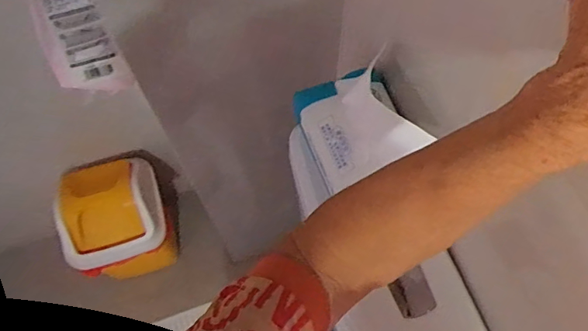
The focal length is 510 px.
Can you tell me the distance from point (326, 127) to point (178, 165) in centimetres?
82.7

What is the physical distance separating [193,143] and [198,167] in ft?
0.25

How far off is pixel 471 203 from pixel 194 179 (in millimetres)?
1103

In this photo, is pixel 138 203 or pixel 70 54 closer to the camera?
pixel 70 54

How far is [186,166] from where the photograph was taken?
1262 mm

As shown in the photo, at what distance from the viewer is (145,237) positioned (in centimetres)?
109.9

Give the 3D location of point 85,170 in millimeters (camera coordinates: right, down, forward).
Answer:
(-464, 11, 1128)

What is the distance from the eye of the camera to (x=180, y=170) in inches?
49.76

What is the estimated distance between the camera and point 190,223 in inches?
54.76

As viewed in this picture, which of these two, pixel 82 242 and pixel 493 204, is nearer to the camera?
pixel 493 204

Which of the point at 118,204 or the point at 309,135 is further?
the point at 118,204

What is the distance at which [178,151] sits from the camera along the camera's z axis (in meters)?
1.22

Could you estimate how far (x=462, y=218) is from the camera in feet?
0.90

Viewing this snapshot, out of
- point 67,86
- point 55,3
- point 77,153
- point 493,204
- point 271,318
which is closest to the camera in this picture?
point 493,204

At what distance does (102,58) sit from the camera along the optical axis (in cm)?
57.6

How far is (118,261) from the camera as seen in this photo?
3.695ft

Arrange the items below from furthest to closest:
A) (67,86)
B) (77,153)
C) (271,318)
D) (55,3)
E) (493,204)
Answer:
(77,153) > (67,86) > (55,3) > (271,318) > (493,204)

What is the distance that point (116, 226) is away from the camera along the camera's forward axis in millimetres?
1101

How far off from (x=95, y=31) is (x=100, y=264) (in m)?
0.70

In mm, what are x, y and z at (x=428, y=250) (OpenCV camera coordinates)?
(78, 49, 295)

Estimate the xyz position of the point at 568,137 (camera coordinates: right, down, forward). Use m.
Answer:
(0.110, -0.011, 0.203)

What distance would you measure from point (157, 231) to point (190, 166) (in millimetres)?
223

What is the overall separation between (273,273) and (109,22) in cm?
36.5
